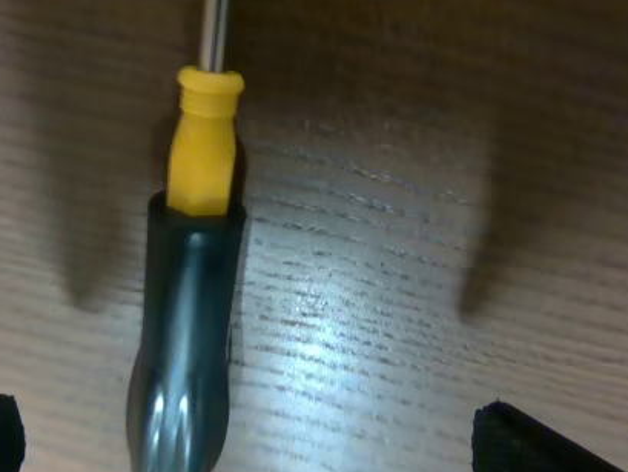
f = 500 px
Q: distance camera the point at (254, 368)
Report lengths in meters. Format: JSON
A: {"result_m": 0.118}
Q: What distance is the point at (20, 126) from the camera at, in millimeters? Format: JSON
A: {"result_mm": 92}
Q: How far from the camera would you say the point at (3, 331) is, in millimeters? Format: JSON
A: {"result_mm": 113}
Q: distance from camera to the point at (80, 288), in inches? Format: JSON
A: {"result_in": 4.2}
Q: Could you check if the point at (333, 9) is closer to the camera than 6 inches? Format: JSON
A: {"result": true}
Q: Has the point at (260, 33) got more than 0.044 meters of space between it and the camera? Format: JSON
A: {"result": true}
